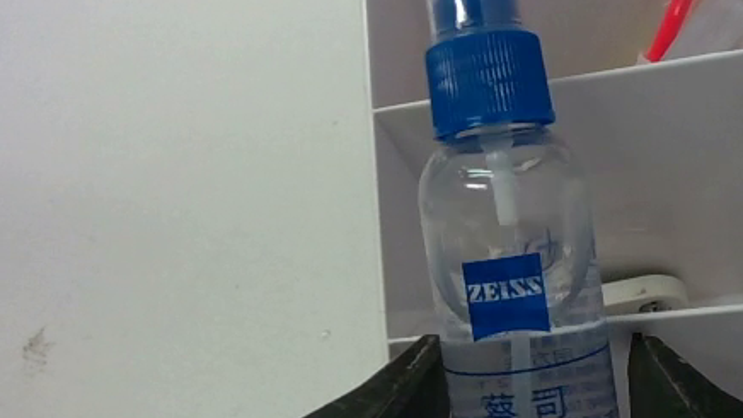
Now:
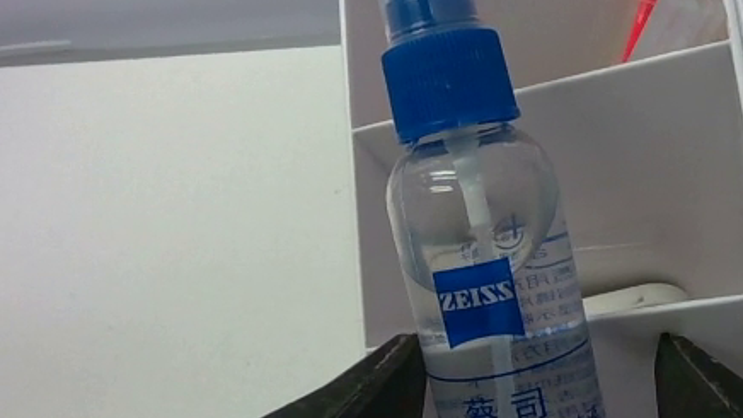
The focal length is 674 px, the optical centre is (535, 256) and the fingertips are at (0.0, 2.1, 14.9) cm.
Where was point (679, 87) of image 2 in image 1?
[718, 86]
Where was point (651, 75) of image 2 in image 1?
[692, 74]
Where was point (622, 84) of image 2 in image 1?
[663, 77]
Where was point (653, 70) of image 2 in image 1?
[694, 69]
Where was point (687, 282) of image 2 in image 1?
[688, 274]
